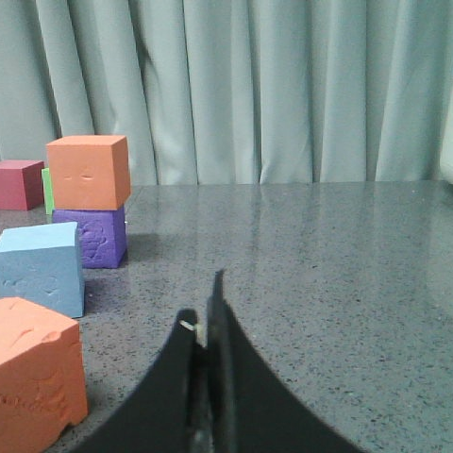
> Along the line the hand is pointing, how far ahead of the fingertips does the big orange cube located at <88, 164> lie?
The big orange cube located at <88, 164>: 31.3 cm.
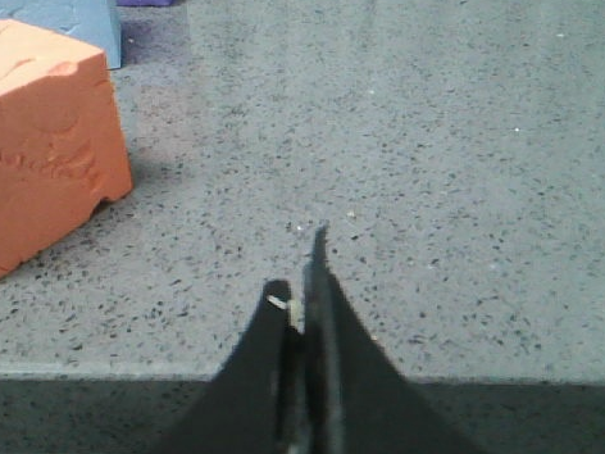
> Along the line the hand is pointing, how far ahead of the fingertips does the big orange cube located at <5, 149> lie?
The big orange cube located at <5, 149>: 8.3 cm.
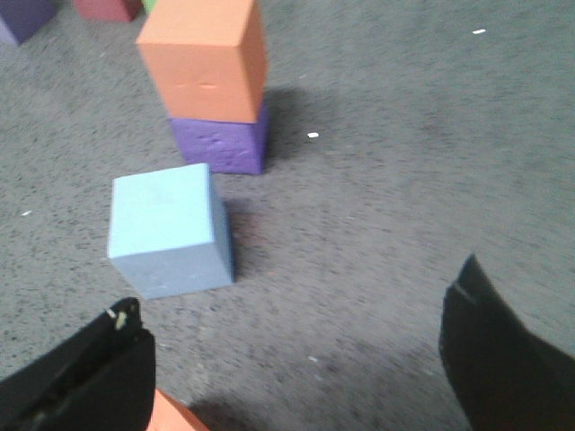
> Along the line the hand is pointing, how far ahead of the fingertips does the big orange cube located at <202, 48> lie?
The big orange cube located at <202, 48>: 17.0 cm.
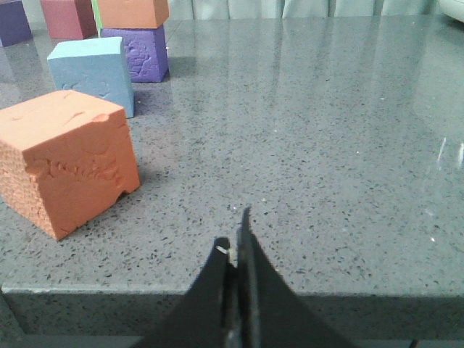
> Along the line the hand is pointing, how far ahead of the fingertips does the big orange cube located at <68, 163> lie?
The big orange cube located at <68, 163>: 8.2 cm.
